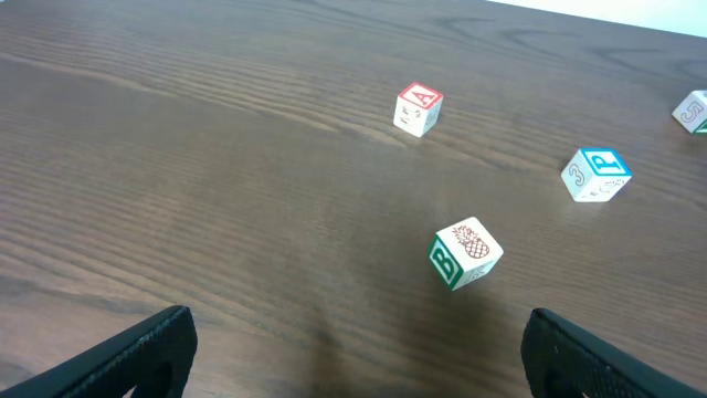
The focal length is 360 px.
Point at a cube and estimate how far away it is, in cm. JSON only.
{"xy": [465, 249], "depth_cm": 21.2}
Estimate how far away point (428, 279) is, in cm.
23.2
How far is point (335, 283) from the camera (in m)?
0.226
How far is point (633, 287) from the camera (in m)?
0.237
